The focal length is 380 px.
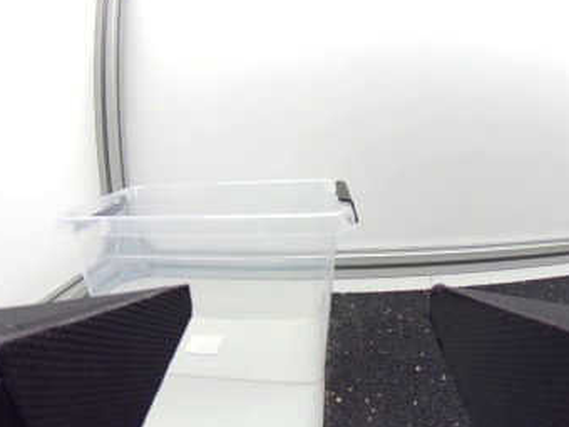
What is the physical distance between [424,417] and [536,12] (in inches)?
26.16

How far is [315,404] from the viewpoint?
31.6cm

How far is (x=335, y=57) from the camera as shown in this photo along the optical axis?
56.7cm

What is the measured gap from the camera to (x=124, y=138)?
627mm

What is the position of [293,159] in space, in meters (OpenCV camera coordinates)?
(0.015, -0.087, 0.614)

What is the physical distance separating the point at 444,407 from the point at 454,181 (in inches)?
16.33

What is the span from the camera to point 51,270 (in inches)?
18.63

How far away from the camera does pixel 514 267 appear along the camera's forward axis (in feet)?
1.841

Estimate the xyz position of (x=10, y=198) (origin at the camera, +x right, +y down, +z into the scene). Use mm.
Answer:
(-351, -15, 395)

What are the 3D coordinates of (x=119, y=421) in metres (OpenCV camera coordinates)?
(-0.041, 0.051, 0.077)

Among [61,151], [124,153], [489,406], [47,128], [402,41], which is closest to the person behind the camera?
[489,406]

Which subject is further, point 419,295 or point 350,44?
point 350,44

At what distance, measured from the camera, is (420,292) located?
497 millimetres

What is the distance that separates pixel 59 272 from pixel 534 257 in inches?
30.57

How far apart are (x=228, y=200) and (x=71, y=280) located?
0.292 m

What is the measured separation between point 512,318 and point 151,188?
18.64 inches

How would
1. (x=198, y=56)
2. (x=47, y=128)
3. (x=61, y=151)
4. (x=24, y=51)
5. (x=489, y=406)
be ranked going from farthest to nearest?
(x=198, y=56)
(x=61, y=151)
(x=47, y=128)
(x=24, y=51)
(x=489, y=406)

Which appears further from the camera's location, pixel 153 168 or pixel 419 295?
pixel 153 168

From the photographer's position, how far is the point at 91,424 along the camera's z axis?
0.218 feet

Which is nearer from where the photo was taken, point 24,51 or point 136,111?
point 24,51

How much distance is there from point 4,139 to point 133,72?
0.294m

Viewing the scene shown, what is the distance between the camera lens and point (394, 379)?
12.71 inches

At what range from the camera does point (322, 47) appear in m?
0.565
